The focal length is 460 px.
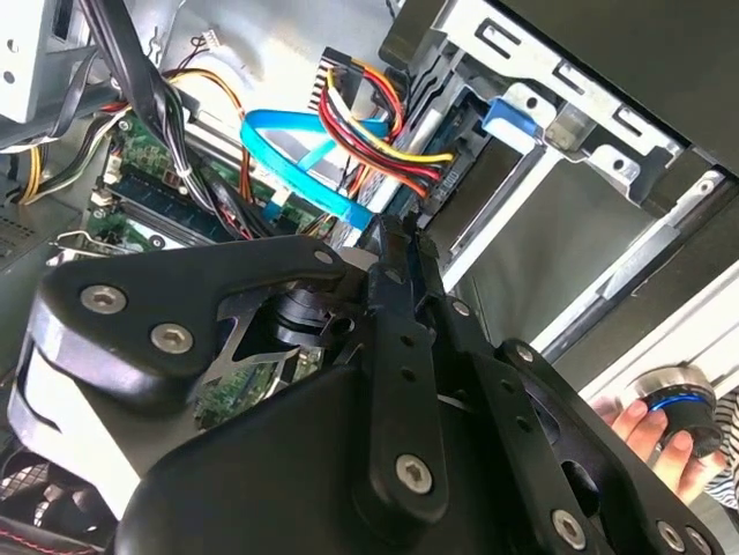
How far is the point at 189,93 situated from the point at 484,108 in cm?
21.4

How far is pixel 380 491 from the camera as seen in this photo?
0.192 feet

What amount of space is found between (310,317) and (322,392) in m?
0.03

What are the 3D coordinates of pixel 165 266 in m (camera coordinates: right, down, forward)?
(-0.036, -0.002, 0.082)

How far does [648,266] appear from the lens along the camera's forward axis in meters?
0.15

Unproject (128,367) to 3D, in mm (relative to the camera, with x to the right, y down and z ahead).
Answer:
(-33, 13, 63)

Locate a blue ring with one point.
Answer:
(679, 414)

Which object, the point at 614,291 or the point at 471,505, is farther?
the point at 614,291

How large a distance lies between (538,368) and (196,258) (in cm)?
8.4

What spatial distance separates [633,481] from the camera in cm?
8.6

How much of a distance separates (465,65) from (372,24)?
136 mm

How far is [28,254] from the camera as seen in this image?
0.29m

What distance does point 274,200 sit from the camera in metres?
0.27

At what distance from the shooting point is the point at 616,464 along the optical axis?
90 millimetres

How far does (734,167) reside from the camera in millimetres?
129

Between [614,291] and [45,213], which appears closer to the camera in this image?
[614,291]

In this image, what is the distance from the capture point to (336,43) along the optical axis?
27.5cm

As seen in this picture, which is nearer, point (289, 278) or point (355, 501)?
point (355, 501)
